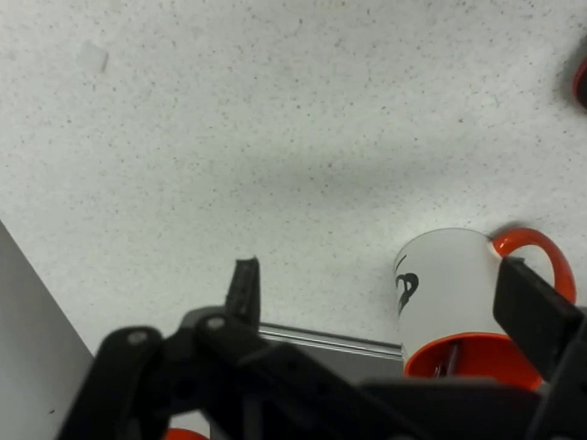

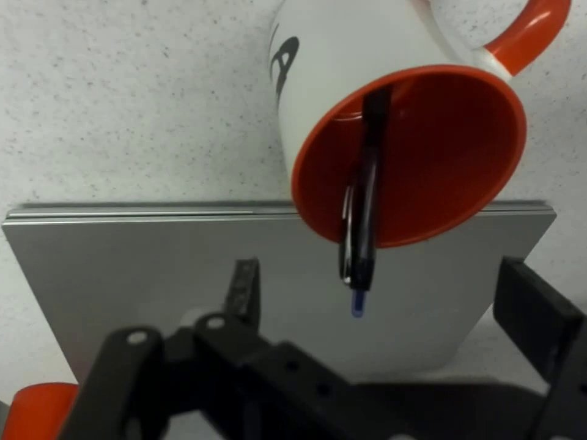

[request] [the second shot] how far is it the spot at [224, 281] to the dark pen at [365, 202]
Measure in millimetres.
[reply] 172 millimetres
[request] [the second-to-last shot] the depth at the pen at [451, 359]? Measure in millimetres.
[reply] 308 millimetres
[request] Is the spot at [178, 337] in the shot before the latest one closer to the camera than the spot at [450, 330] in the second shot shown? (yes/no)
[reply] yes
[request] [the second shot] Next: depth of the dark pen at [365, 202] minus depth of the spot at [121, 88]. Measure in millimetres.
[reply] -49 millimetres
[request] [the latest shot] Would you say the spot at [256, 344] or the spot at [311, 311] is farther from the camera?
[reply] the spot at [311, 311]
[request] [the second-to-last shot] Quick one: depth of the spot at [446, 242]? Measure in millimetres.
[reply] 325 millimetres
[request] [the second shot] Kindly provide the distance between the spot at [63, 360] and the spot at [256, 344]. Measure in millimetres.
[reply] 378 millimetres
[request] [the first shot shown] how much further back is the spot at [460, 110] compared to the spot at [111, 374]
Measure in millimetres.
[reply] 183 millimetres
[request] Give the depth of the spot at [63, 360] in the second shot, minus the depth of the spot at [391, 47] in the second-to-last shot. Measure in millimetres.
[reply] 149 millimetres
